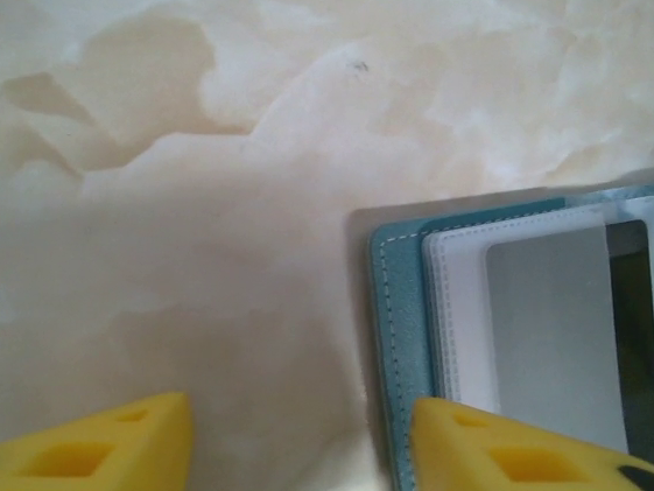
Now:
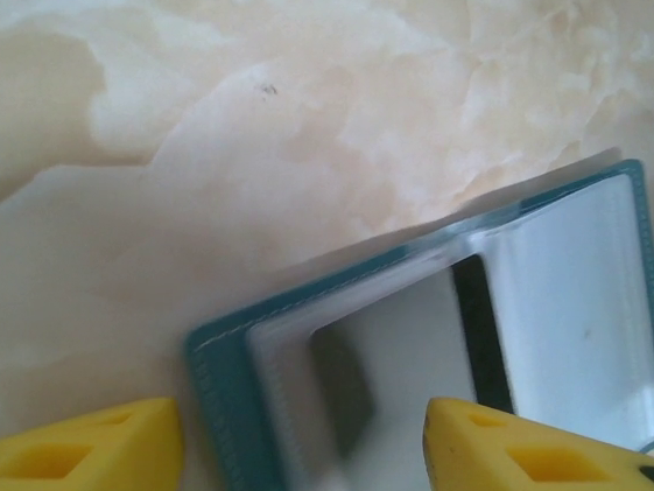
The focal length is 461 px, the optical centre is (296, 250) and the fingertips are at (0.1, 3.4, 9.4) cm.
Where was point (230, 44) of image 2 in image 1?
[325, 25]
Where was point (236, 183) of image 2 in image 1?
[328, 154]
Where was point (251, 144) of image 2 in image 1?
[343, 117]
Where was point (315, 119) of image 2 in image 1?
[404, 94]
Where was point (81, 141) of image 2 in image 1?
[193, 113]
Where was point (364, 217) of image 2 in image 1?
[451, 190]
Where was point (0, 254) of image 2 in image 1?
[124, 209]
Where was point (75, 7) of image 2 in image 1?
out of view
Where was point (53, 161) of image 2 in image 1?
[169, 130]
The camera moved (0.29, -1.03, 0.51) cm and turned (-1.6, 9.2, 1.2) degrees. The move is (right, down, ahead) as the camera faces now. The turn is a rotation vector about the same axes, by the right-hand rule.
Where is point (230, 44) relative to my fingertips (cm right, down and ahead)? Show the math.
Same point in image 1: (325, 25)
Lens distortion: small
With the camera's turn undone = (325, 25) rotated by (1.6, -9.2, -1.2) degrees = (246, 8)
Shift in y = 8 − 44 = -36 px
Pixels from centre = 8 − 250 = -242 px
Depth = (focal length × move down − pixels from centre × move ahead) ÷ shift = (461 × (-1.03) − (-242) × 0.51) ÷ (-36) = (-474.83 − (-123.42)) ÷ (-36) = -351.41 ÷ (-36) = 9.8 cm
Right of the camera = (x − centre x) × depth ÷ focal length = (230 − 296) × 9.8 ÷ 461 = -1.4 cm
Down from the camera = (y − centre y) × depth ÷ focal length = (44 − 250) × 9.8 ÷ 461 = -4.4 cm
From the fingertips = (right, down, depth) − fingertips = (-1.4, -4.4, 9.8) − (0.1, 3.4, 9.4) = (-1.5, -7.8, 0.4) cm
Between the fingers? no
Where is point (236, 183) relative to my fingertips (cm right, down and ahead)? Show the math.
Same point in image 1: (328, 154)
Lens distortion: small
With the camera's turn undone = (328, 154) rotated by (1.6, -9.2, -1.2) degrees = (252, 140)
Shift in y = 140 − 183 = -43 px
Pixels from centre = 140 − 250 = -110 px
Depth = (focal length × move down − pixels from centre × move ahead) ÷ shift = (461 × (-1.03) − (-110) × 0.51) ÷ (-43) = (-474.83 − (-56.1)) ÷ (-43) = -418.73 ÷ (-43) = 9.7 cm
Right of the camera = (x − centre x) × depth ÷ focal length = (236 − 296) × 9.7 ÷ 461 = -1.3 cm
Down from the camera = (y − centre y) × depth ÷ focal length = (183 − 250) × 9.7 ÷ 461 = -1.4 cm
From the fingertips = (right, down, depth) − fingertips = (-1.3, -1.4, 9.7) − (0.1, 3.4, 9.4) = (-1.4, -4.8, 0.3) cm
Between the fingers? no
